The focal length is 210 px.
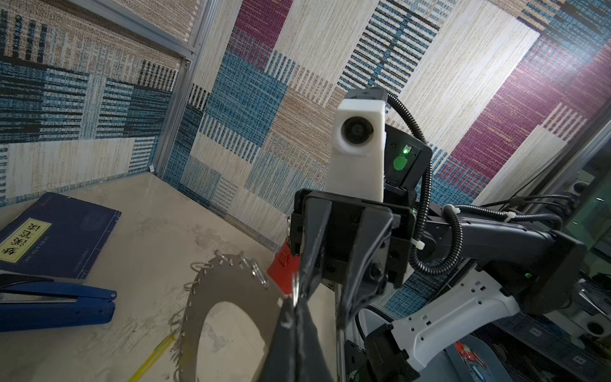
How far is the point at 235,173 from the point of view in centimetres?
72.6

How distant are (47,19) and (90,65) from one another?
0.307 feet

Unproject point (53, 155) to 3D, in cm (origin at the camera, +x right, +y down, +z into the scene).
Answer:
(-51.3, -5.8, 45.7)

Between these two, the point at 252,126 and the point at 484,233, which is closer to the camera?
the point at 484,233

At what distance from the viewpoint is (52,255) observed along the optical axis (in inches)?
14.13

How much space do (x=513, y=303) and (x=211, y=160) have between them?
778 millimetres

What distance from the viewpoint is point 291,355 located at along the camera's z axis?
6.5cm

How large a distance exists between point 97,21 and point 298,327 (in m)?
0.612

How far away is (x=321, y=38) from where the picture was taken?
22.71 inches

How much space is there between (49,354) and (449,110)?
34.34 inches

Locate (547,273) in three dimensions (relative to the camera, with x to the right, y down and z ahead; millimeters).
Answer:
(363, 119, 305)

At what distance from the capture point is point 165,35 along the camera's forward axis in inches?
20.76

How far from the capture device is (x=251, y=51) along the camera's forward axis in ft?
2.034

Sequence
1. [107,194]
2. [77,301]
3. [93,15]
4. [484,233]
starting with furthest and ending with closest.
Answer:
[107,194]
[93,15]
[77,301]
[484,233]

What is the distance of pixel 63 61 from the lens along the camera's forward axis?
0.399 meters

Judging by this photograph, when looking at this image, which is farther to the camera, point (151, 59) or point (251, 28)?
point (251, 28)

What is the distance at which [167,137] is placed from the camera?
721mm
